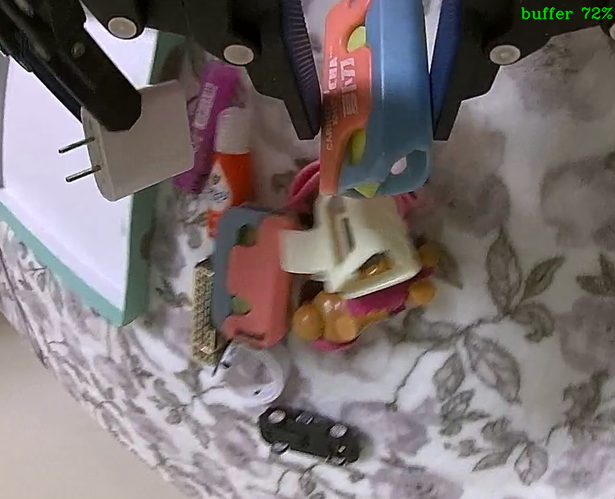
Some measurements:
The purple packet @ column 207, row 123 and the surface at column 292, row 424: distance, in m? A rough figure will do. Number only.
0.20

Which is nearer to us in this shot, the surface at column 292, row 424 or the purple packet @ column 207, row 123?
purple packet @ column 207, row 123

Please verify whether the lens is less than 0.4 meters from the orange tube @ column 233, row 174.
Yes

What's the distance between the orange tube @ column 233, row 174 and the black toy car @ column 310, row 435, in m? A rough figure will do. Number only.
0.18

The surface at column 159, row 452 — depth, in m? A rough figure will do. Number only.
0.41

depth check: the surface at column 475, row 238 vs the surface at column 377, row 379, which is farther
surface at column 377, row 379

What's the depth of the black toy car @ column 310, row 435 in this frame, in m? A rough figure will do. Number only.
0.25

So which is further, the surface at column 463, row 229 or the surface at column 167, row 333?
surface at column 167, row 333

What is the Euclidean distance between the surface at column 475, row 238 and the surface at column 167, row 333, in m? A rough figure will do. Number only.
0.24

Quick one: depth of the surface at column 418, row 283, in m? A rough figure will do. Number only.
0.17

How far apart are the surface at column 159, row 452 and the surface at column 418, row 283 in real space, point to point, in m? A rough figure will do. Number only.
0.40

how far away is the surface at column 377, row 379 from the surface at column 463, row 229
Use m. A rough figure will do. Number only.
0.11

